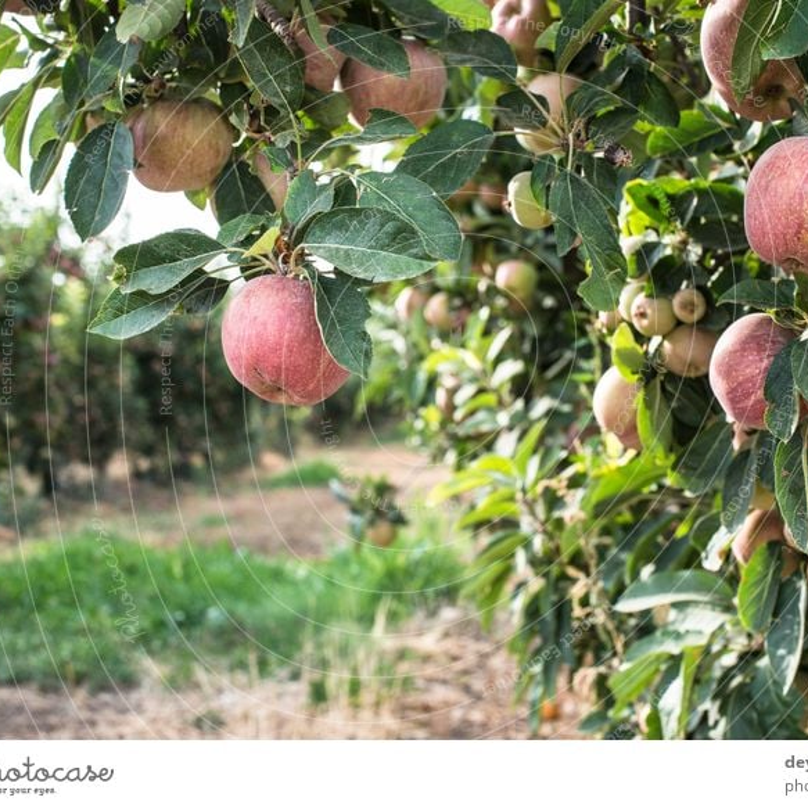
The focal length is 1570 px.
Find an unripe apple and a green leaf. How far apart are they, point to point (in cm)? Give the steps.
Unripe apple: at (796, 212), depth ≈ 84.3 cm
Green leaf: at (593, 236), depth ≈ 94.6 cm
Gap in the image plane ≈ 10.0 cm
Depth gap = 94.6 − 84.3 = 10.3 cm
Straight-line distance = √(gap in the image plane² + depth gap²) = √(10.0² + 10.3²) = 14.4 cm
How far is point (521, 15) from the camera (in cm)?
112.1
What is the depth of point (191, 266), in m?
0.82
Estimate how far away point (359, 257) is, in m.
0.81
